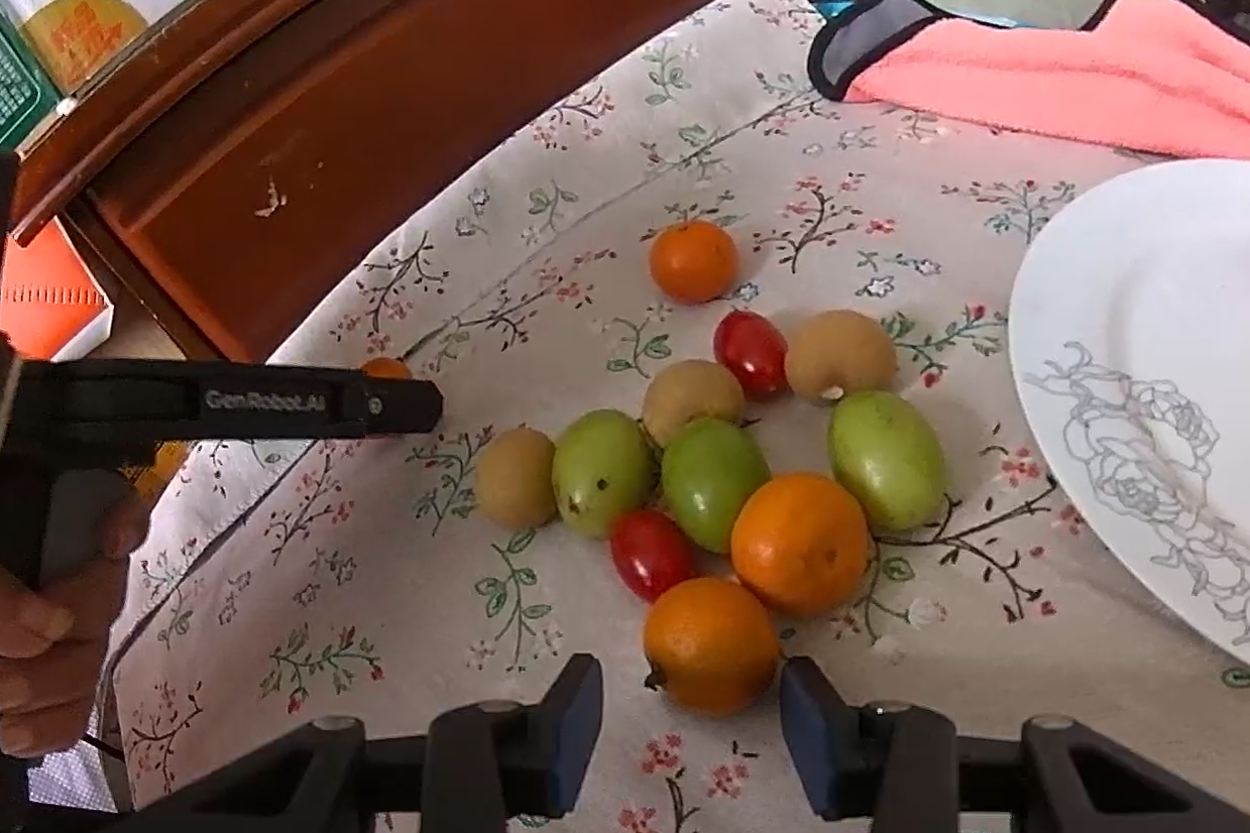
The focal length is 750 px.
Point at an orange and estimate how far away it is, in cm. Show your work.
Location: (798, 544)
Opposite edges: (770, 606), (833, 481)
Size in pixels = sqrt((833 - 770)^2 + (606 - 481)^2) = 140 px
True size: about 3.1 cm
Distance = focal length * true size / size in pixels = 750 * 3.1 / 140 = 16.6 cm
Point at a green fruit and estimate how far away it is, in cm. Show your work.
Location: (714, 467)
Opposite edges: (681, 527), (737, 427)
Size in pixels = sqrt((737 - 681)^2 + (527 - 427)^2) = 115 px
True size: about 2.9 cm
Distance = focal length * true size / size in pixels = 750 * 2.9 / 115 = 18.9 cm
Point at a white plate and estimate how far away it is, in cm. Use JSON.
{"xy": [1230, 431], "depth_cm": 16.0}
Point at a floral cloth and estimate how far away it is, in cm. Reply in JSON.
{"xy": [344, 576], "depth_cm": 23.8}
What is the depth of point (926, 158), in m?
0.269
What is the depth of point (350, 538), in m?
0.248
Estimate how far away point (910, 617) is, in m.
0.169
